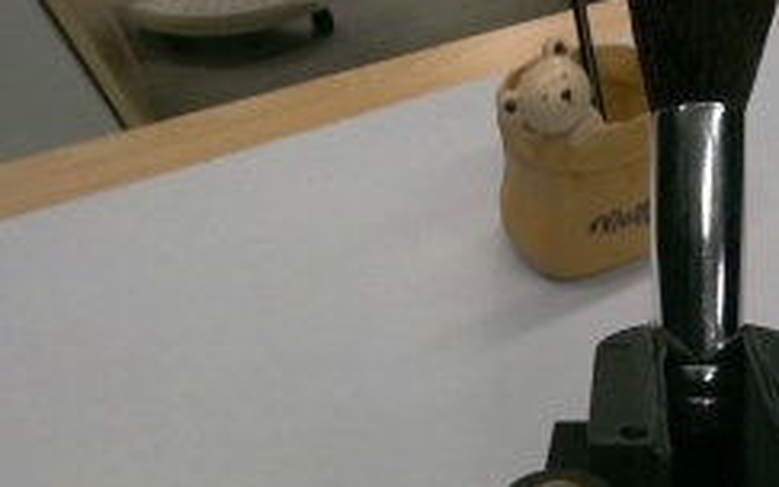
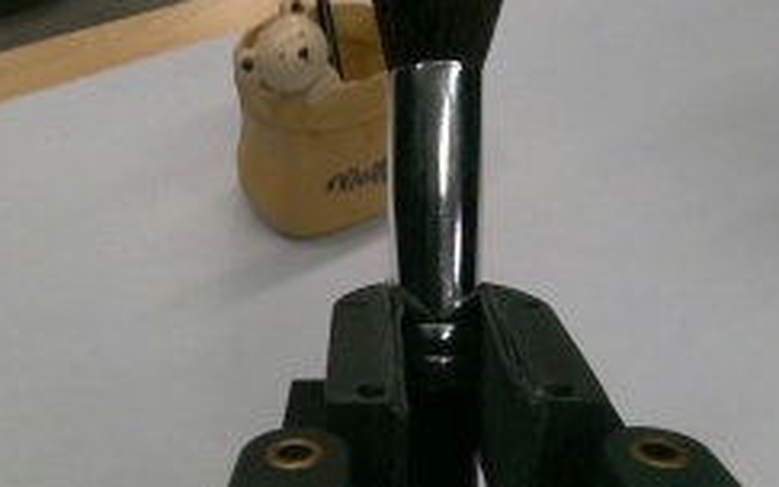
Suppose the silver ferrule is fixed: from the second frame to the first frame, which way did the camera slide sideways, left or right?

Left

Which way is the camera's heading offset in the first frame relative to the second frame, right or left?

Left

